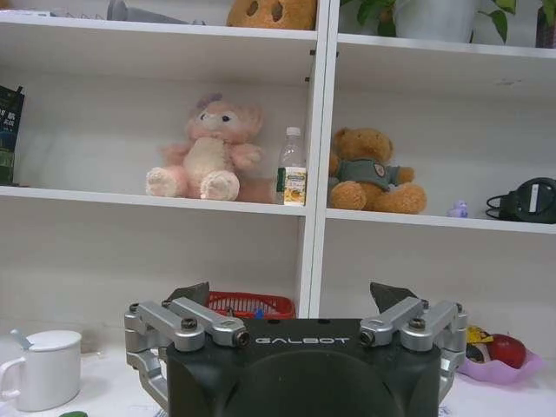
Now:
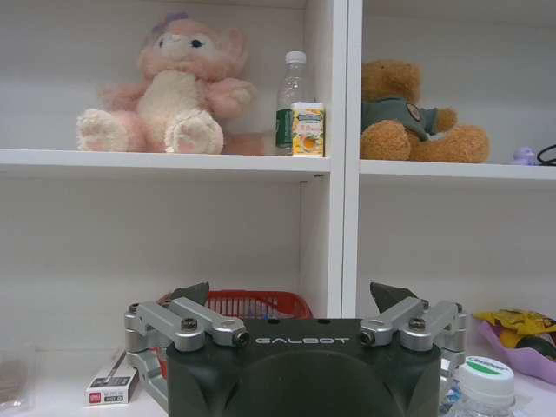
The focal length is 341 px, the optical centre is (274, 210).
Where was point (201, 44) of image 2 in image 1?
[228, 119]
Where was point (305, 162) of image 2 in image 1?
[290, 209]
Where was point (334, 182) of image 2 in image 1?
[307, 224]
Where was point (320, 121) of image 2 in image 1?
[302, 180]
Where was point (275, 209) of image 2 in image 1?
[278, 235]
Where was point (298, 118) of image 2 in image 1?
[288, 177]
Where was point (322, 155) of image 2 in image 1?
[303, 204]
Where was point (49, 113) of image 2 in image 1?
[122, 159]
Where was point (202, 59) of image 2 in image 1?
[229, 129]
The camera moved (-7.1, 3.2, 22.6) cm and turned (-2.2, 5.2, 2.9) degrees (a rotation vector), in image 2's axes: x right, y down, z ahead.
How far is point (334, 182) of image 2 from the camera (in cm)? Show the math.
Match in image 1: (307, 224)
Lens distortion: small
With the camera's turn undone = (307, 224) rotated by (2.2, -5.2, -2.9) degrees = (276, 210)
Parallax in x = 276 − 334 = -58 px
Pixels from centre = 276 − 274 = 2 px
Depth = (focal length × move right − pixels from centre × move ahead) ÷ parallax = (341 × (-7.1) − 2 × 22.6) ÷ (-58) = (-2421.1 − 45.2) ÷ (-58) = -2466.3 ÷ (-58) = 42.5 cm
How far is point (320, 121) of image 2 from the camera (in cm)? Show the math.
Match in image 1: (302, 180)
Lens distortion: small
With the camera's turn undone = (302, 180) rotated by (2.2, -5.2, -2.9) degrees = (269, 166)
Parallax in x = 269 − 320 = -51 px
Pixels from centre = 269 − 274 = -5 px
Depth = (focal length × move right − pixels from centre × move ahead) ÷ parallax = (341 × (-7.1) − (-5) × 22.6) ÷ (-51) = (-2421.1 − (-113)) ÷ (-51) = -2308.1 ÷ (-51) = 45.3 cm
